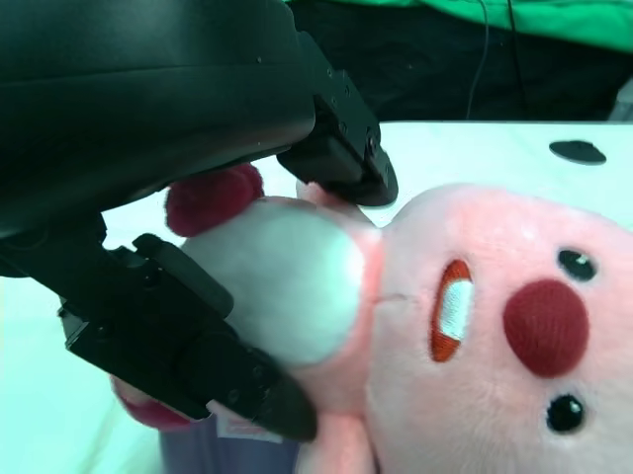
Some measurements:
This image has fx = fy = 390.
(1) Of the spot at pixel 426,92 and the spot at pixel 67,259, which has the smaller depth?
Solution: the spot at pixel 67,259
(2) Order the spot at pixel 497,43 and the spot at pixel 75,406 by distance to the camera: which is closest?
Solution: the spot at pixel 75,406
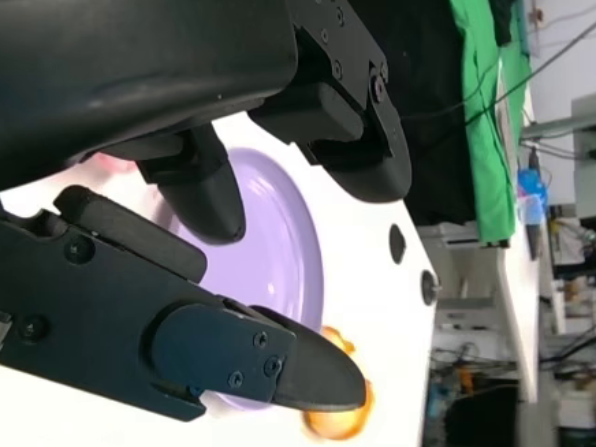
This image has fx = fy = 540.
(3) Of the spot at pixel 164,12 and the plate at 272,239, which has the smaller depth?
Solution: the spot at pixel 164,12
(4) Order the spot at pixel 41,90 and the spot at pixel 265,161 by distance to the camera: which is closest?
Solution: the spot at pixel 41,90
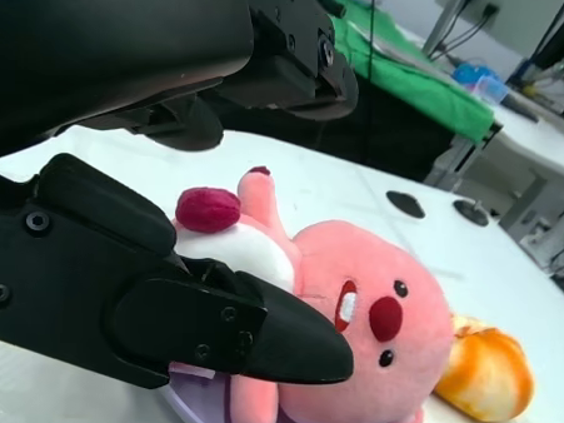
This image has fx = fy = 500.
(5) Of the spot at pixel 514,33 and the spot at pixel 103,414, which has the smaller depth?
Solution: the spot at pixel 103,414
